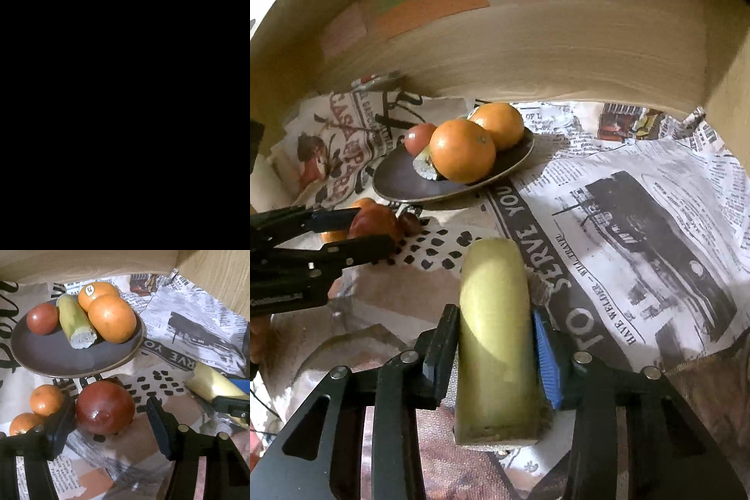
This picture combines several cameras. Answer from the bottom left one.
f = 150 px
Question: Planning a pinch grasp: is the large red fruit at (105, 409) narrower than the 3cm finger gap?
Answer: No

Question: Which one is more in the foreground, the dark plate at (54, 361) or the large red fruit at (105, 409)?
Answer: large red fruit

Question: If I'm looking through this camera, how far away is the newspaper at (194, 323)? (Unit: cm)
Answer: 25.1

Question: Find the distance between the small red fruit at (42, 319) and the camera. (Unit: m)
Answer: 0.169

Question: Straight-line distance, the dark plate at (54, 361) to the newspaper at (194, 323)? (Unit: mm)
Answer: 261

